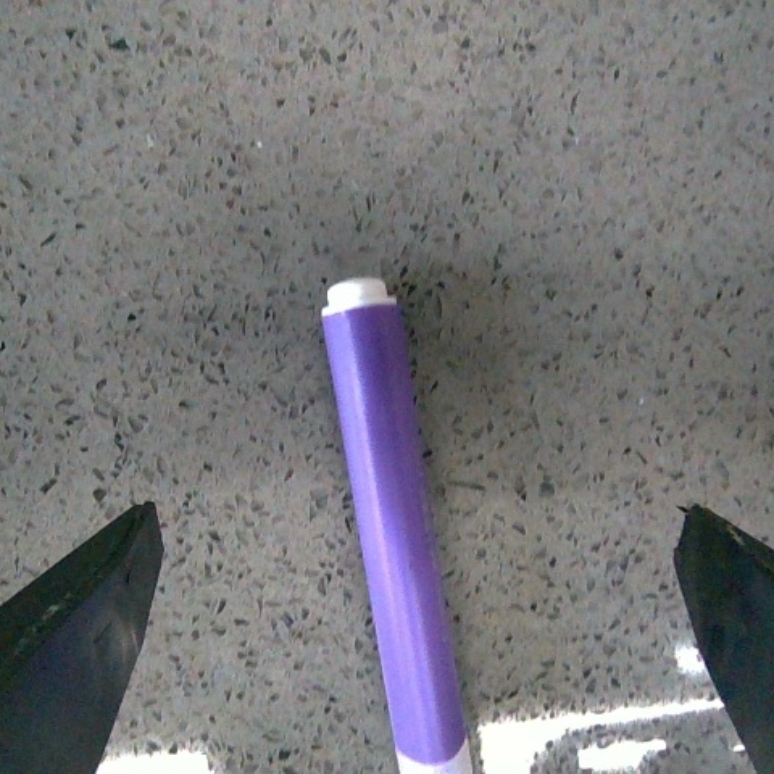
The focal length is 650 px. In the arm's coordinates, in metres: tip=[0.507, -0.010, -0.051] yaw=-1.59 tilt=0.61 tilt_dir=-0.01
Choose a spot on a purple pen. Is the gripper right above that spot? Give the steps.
Purple pen: at (365, 337)
Going straight down, the gripper lands at: (400, 516)
Offset right in the picture ~ -0.008 m
Offset up in the picture ~ 0.035 m
Picture right, in the arm's axes = (cos(yaw), sin(yaw)) = (cos(-1.59), sin(-1.59)) = (-0.019, -1.000)
Picture up, in the arm's axes = (-sin(yaw), cos(yaw)) = (1.000, -0.019)
Move = offset right * picture right + offset up * picture up = -0.008 * (-0.019, -1.000) + 0.035 * (1.000, -0.019) = (0.035, 0.007) m
Goal = tip + move = (0.507, -0.010) + (0.035, 0.007) = (0.542, -0.003) m
Distance to move = sqrt(0.035**2 + 0.007**2) = 0.036 m
Lined up (within 0.02 m)? 0.036 >= 0.02, so no
